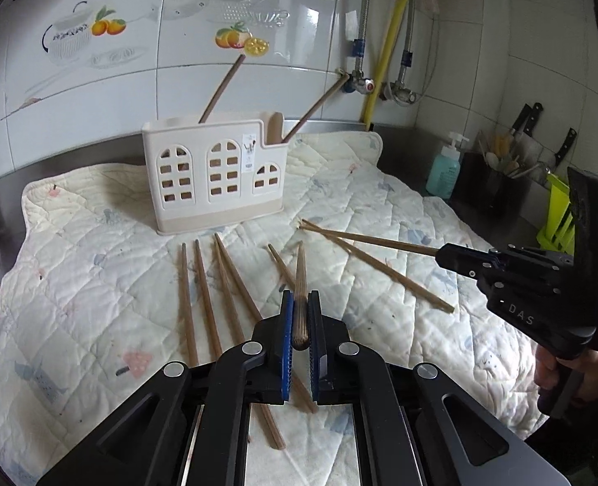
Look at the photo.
viewer distance to point <390, 66>:
45 cm.
depth of point <333, 190>:
46 cm.
greater camera distance (point <122, 210>, point <278, 387>):
Point <122, 210>.
viewer distance to point <103, 215>:
32 cm.
distance point <122, 210> to point <333, 190>:
38 cm.
point <346, 99> depth (from camera):
50 cm.
direct distance point <103, 215>–point <278, 387>:
42 cm.
